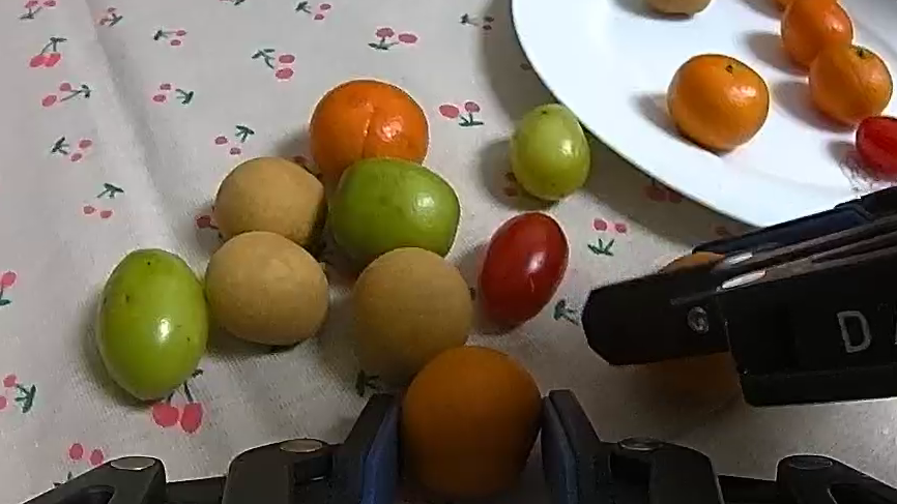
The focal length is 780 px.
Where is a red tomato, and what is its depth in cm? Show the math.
Position in the image: (524, 266)
Endpoints: (489, 326), (550, 216)
Apparent span = sqrt((550 - 489)**2 + (326 - 216)**2) = 126 px
True span ~ 3.2 cm
Distance from the camera = focal length * true span / apparent span = 780 * 3.2 / 126 = 19.8 cm
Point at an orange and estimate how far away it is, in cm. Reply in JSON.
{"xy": [470, 432], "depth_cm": 14.0}
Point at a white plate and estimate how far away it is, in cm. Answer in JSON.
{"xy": [580, 28], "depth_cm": 27.6}
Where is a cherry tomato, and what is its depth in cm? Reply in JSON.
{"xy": [891, 146], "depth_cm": 23.8}
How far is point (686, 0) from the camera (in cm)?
28.9
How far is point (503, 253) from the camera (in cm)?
19.2
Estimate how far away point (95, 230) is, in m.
0.198
